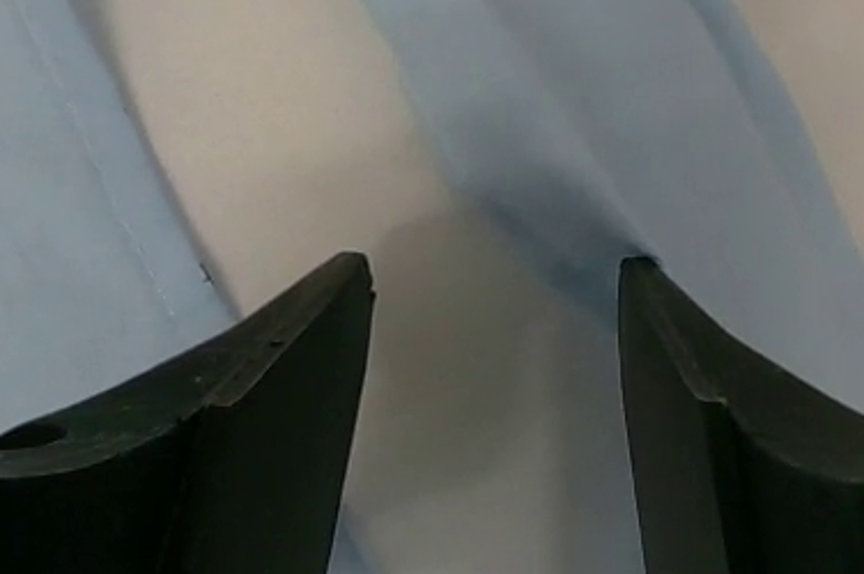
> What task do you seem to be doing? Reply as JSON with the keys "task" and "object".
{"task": "handling cloth", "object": "light blue fabric"}
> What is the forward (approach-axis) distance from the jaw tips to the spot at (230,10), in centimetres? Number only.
4.7
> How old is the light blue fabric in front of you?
Can't tell from the photo.
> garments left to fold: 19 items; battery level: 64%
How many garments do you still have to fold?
I still have 19 garments left to fold.
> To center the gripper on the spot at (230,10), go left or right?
left
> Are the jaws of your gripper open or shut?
Open
